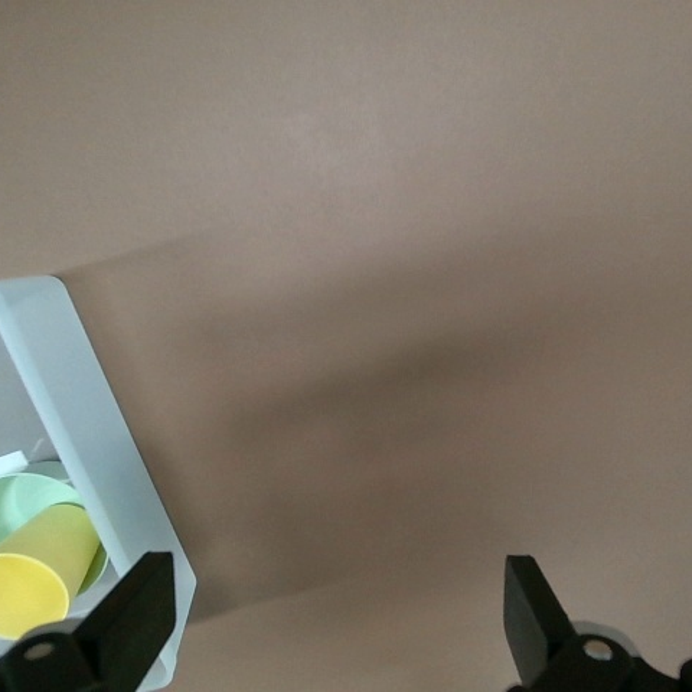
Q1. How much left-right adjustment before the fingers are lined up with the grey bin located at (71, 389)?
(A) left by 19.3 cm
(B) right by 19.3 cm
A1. A

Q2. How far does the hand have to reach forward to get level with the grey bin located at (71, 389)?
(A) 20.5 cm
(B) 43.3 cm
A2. A

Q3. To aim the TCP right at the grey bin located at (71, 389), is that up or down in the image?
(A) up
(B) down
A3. A

